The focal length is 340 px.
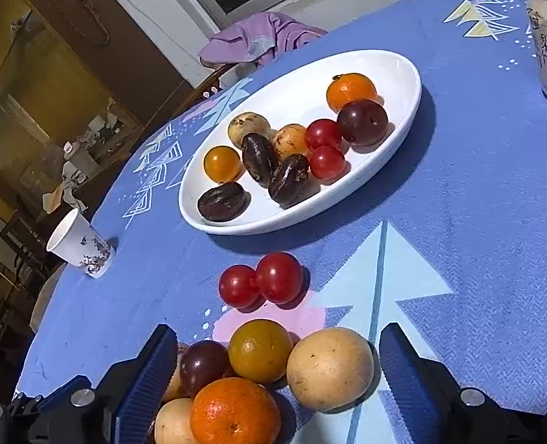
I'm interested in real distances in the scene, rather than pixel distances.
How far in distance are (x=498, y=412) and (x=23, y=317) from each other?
3.87m

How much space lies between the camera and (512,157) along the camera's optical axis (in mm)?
190

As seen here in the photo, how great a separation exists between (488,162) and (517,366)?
0.461ft

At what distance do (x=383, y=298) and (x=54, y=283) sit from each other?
201.8cm

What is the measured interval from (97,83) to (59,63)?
0.887 ft

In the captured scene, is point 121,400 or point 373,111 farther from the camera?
point 373,111

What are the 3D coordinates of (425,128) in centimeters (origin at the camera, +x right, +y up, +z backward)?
(12.5, 7.8, -25.5)

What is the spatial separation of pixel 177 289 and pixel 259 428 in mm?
186

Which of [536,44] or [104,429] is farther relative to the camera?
[536,44]

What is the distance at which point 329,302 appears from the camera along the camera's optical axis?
0.20 meters

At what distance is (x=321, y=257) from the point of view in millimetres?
232

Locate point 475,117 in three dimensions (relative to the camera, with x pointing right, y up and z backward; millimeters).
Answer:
(161, 86, -231)

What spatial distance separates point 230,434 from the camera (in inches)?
5.60

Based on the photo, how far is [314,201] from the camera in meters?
0.22

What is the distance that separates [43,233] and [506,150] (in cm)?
209.1

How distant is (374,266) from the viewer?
204 millimetres

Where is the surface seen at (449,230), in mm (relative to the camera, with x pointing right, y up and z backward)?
(106, -4, -187)

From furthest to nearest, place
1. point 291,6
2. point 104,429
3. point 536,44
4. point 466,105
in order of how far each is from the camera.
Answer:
point 291,6
point 466,105
point 536,44
point 104,429

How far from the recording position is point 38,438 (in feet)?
0.19

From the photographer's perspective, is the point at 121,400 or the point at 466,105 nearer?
the point at 121,400

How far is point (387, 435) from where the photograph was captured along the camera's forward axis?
0.438 ft

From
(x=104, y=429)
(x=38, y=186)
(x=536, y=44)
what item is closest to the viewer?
(x=104, y=429)

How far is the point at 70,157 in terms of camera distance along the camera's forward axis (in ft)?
4.22
